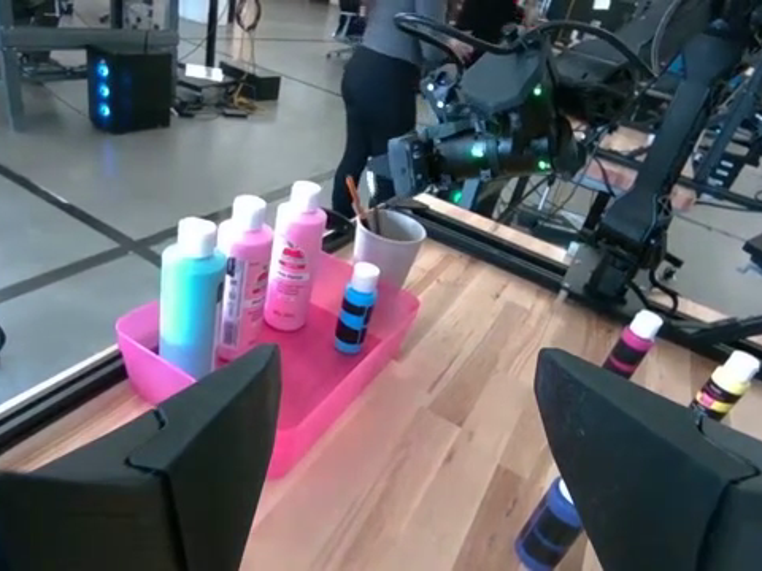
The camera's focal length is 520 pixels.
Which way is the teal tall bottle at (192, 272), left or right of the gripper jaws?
Left.
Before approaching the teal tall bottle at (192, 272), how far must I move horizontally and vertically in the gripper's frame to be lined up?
Left by 14.0 centimetres; down by 6.4 centimetres.
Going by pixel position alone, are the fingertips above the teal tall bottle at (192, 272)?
No.
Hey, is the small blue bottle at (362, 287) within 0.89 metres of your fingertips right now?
Yes.
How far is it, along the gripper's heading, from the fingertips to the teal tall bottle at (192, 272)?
Approx. 27.2 centimetres.
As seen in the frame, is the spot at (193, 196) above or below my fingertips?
Above.
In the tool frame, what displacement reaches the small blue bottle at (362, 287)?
Left by 1.2 centimetres; down by 12.0 centimetres; forward by 39.1 centimetres.
